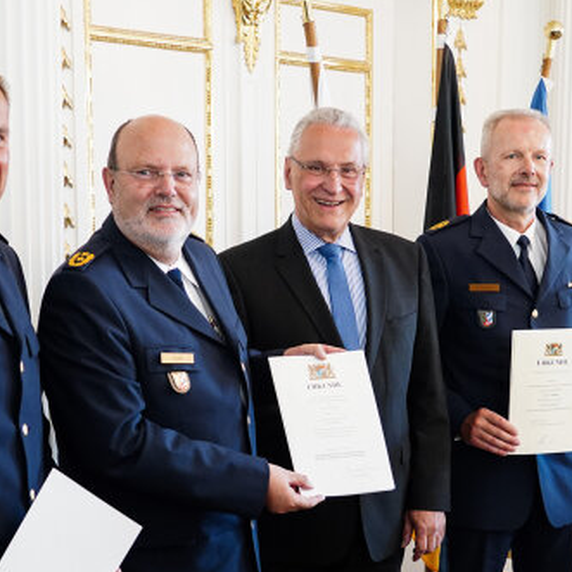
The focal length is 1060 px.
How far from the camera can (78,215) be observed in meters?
3.34

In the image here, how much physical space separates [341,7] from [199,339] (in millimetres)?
2662

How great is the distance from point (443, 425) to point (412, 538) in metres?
0.28

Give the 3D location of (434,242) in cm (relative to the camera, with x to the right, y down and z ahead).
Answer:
(38, -11, 278)

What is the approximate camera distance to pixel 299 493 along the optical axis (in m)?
2.01

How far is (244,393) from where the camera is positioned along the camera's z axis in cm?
208

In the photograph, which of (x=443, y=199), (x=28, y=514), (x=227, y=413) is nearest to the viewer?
(x=28, y=514)

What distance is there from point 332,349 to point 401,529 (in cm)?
47

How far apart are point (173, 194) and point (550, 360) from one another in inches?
44.6

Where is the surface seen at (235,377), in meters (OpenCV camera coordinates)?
(-0.10, 0.18, 2.06)

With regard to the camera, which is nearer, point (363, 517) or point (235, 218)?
point (363, 517)

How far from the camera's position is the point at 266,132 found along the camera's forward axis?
4019mm

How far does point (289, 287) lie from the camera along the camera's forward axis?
2.36 meters

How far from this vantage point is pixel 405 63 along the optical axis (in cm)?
454

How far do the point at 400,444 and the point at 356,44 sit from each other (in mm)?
2467

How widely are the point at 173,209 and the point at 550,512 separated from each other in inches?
51.8

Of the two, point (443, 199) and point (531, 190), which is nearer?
point (531, 190)

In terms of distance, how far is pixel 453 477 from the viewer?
2.66 m

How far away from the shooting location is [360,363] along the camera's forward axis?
2.21m

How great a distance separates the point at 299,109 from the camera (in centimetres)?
416

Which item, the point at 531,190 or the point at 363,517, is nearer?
the point at 363,517

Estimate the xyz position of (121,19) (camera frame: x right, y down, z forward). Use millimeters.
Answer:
(-547, -881, 3561)

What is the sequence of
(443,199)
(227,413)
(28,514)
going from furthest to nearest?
1. (443,199)
2. (227,413)
3. (28,514)
